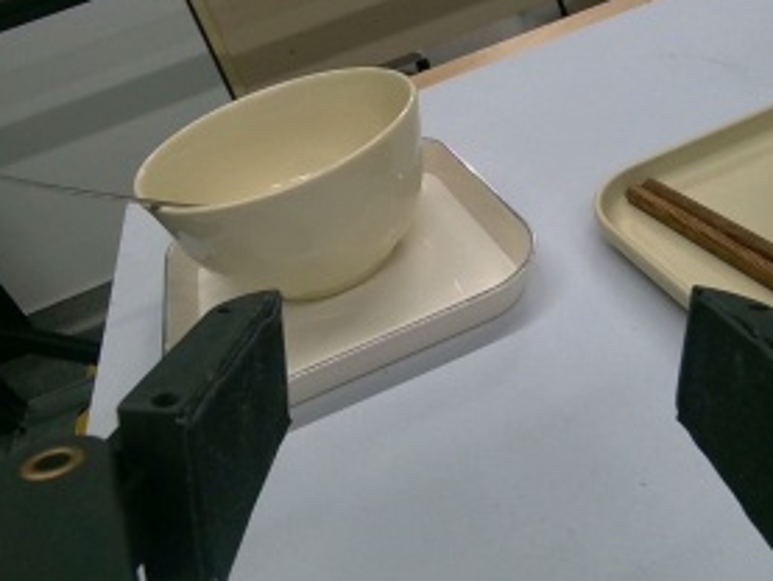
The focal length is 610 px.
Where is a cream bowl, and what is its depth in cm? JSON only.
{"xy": [246, 157], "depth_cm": 29.6}
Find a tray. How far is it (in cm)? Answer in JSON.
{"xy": [447, 283], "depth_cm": 25.1}
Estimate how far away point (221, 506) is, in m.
0.074
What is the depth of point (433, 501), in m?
0.177
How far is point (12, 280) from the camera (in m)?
1.392
